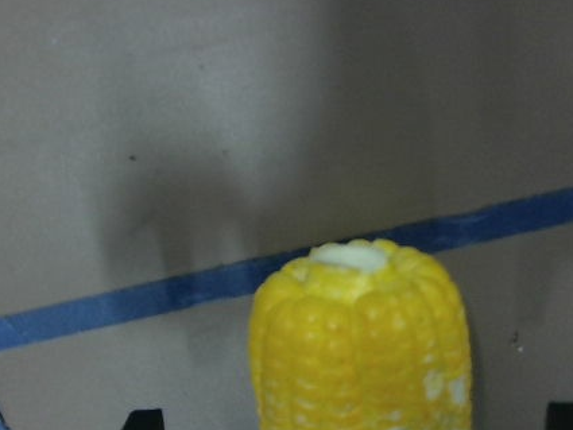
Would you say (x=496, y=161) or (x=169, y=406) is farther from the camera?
(x=169, y=406)

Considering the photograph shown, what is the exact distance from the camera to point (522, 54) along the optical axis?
15.8cm

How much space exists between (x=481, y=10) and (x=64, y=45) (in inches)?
4.16

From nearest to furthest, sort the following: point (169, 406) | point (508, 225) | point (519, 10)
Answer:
point (519, 10), point (508, 225), point (169, 406)

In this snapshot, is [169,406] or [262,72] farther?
[169,406]

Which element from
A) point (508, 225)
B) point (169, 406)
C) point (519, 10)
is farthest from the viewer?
point (169, 406)

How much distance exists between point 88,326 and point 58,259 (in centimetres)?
2.2

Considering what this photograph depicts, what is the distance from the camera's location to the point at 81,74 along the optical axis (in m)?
0.16

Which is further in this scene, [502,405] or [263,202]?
[502,405]

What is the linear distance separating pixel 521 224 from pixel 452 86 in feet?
0.15

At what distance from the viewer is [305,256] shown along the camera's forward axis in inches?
7.06

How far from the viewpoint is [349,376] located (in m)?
0.14

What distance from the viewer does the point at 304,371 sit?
14.4 centimetres

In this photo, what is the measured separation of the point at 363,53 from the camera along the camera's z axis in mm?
159

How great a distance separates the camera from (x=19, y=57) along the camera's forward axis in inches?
6.34

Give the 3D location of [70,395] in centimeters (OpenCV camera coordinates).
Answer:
(-6.5, 5.5, 19.5)

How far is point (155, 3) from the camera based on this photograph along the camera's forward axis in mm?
156

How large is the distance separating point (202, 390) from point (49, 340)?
0.05m

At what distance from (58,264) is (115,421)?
0.175 ft

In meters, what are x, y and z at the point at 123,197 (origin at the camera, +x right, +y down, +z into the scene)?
(-0.045, -0.005, 0.174)

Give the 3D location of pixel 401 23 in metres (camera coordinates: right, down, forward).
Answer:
(0.029, -0.048, 0.156)

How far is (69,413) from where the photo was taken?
0.646 ft

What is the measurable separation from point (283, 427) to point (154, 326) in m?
0.05
